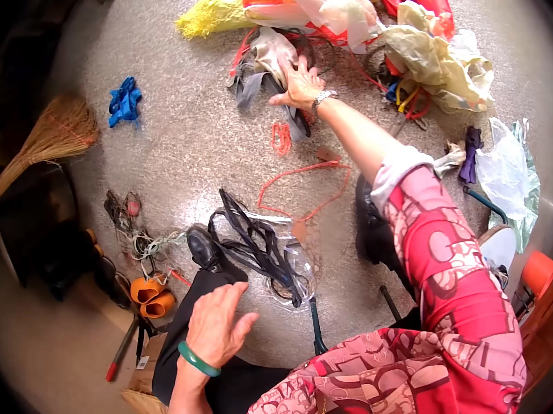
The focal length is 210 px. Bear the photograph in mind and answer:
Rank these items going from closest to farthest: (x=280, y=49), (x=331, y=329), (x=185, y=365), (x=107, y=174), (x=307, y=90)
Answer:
(x=185, y=365) → (x=307, y=90) → (x=280, y=49) → (x=107, y=174) → (x=331, y=329)

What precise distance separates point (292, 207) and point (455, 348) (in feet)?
1.59

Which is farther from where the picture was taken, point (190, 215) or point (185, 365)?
point (190, 215)

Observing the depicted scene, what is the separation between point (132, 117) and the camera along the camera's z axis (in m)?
0.44

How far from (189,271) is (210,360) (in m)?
0.51

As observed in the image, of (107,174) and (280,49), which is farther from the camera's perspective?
(107,174)

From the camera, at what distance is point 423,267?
14.7 centimetres

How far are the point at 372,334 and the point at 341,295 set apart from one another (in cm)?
50.6

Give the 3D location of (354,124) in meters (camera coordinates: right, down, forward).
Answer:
(0.099, -0.107, 0.247)

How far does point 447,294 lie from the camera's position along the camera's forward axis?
117 mm

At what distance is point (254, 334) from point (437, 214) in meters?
0.82

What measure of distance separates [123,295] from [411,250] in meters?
1.05

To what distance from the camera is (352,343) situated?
19.3 cm

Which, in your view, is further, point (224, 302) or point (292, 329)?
point (292, 329)

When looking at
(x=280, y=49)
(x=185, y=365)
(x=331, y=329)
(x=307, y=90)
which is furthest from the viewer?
(x=331, y=329)

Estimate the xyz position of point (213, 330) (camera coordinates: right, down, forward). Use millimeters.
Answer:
(-76, 147, 215)

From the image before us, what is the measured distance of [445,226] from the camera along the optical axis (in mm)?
142

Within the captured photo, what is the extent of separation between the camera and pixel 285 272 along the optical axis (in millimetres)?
598

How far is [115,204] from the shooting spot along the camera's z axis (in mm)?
544

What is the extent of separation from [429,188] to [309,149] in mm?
350

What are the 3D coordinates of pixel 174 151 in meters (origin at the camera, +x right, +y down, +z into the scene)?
(-0.268, -0.145, 0.500)

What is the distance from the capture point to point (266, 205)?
21.60 inches

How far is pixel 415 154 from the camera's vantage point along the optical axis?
18.8 cm
